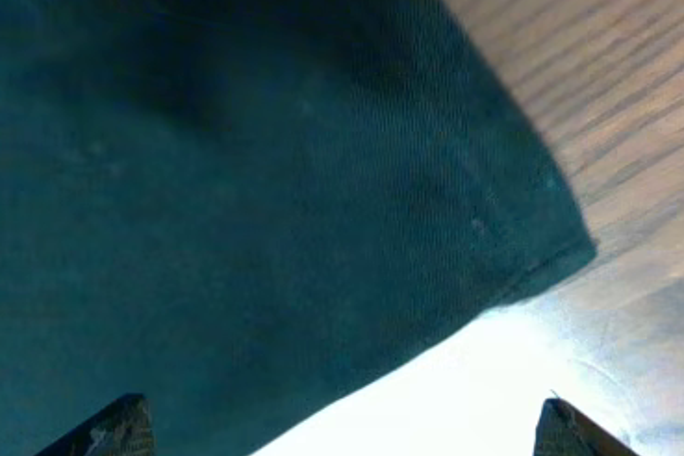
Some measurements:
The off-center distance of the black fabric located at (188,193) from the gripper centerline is 1.5 inches left.
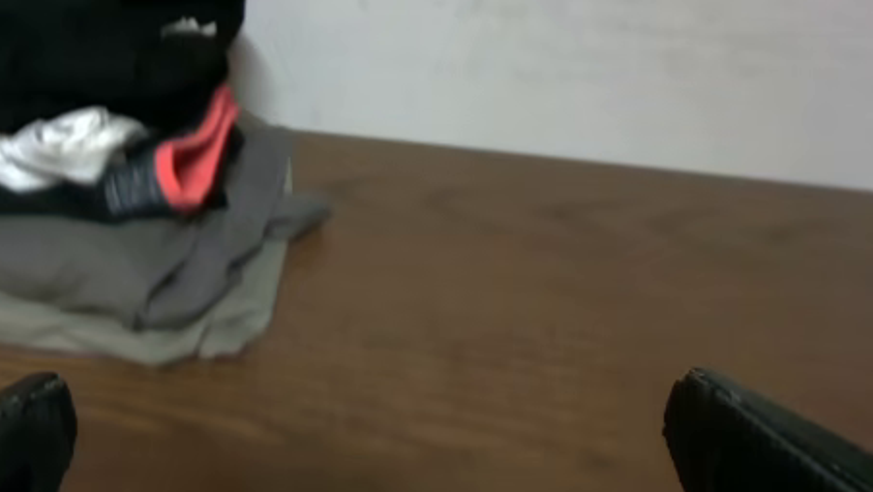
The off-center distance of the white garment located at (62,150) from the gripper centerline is 7.6 inches left.
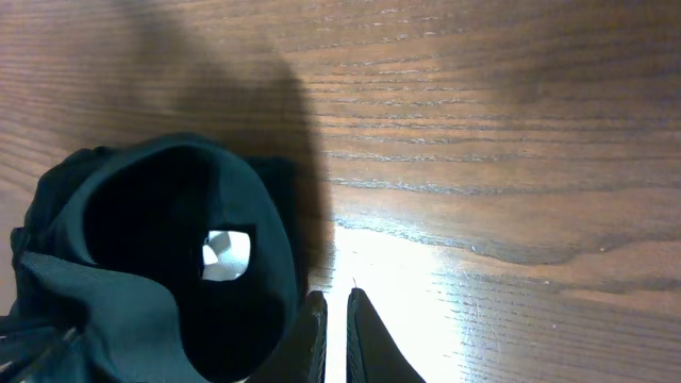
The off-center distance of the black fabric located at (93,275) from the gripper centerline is 5.2 inches left.
